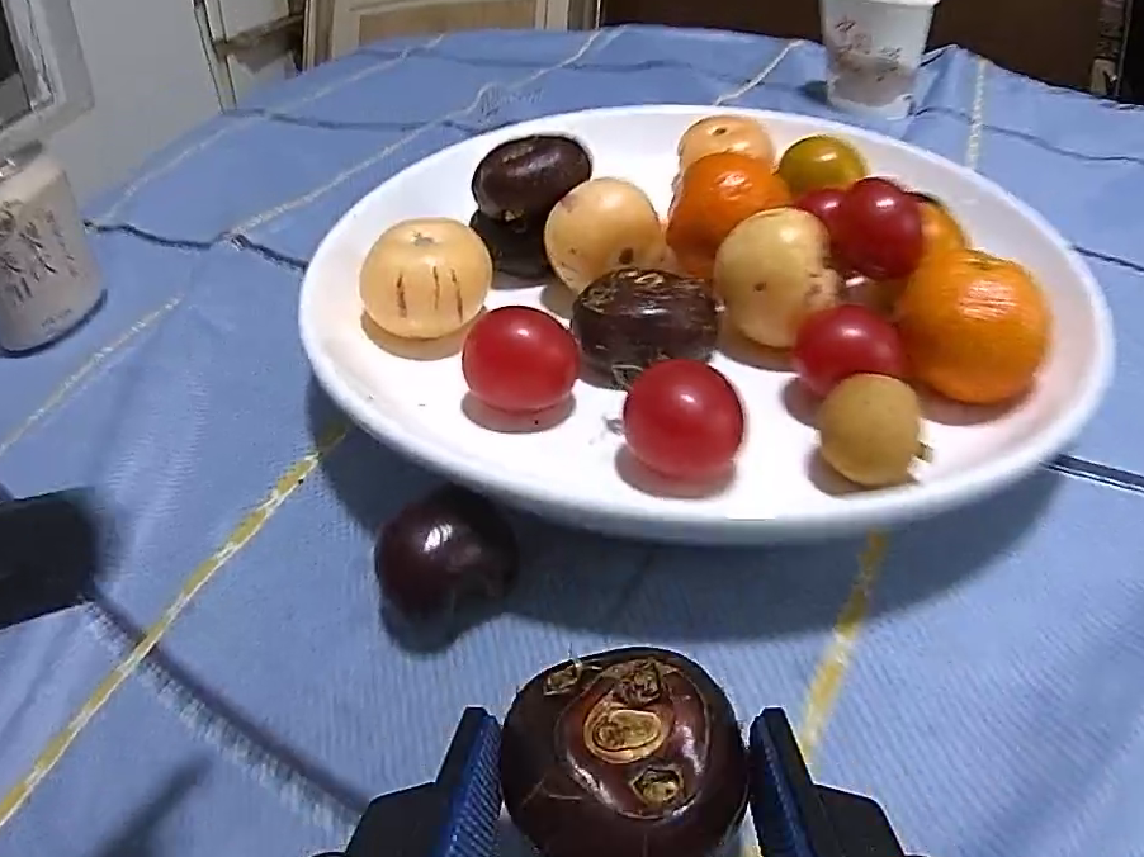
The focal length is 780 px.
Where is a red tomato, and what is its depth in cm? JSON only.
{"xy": [520, 358], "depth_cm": 19.7}
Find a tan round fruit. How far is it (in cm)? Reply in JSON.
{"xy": [429, 273], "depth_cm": 21.4}
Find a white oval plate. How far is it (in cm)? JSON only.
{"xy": [774, 507], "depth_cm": 14.9}
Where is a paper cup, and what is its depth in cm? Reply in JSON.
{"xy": [873, 27], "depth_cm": 37.1}
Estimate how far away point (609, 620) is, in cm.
17.8
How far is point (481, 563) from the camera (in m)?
0.167
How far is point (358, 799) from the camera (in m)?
0.150
